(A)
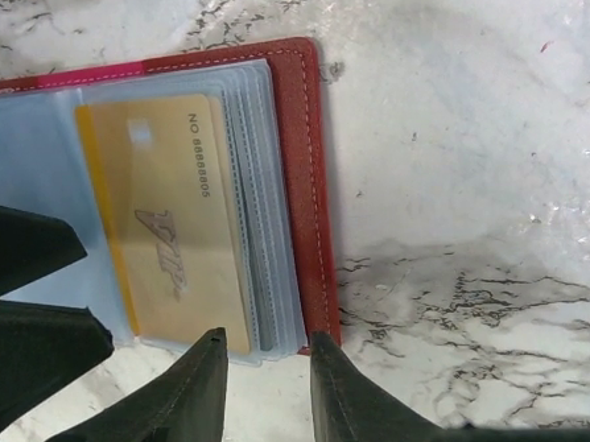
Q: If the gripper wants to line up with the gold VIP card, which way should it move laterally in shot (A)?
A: left
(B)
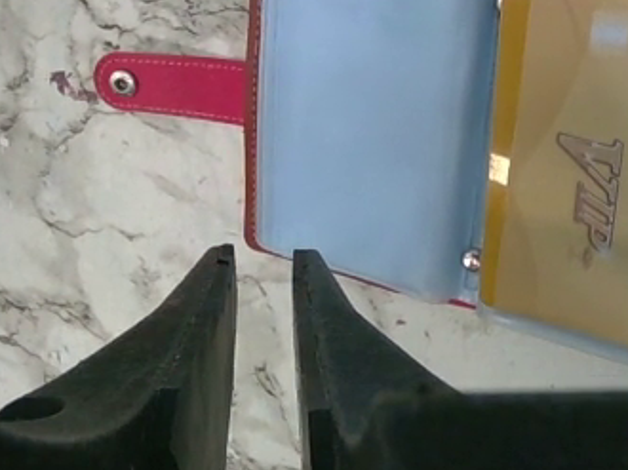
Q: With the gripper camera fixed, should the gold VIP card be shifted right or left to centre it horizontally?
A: left
